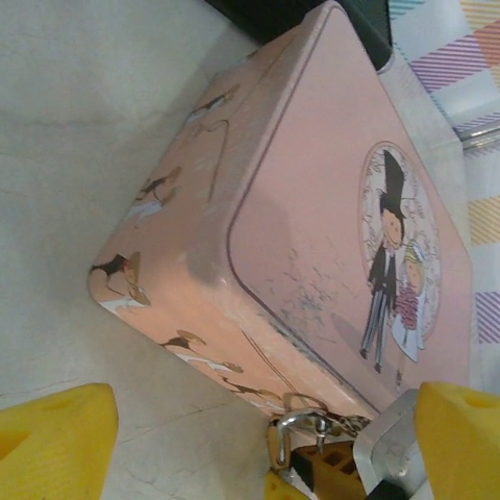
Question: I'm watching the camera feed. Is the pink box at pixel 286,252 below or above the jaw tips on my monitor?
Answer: above

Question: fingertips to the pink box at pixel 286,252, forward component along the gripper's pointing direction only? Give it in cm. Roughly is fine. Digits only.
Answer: 6

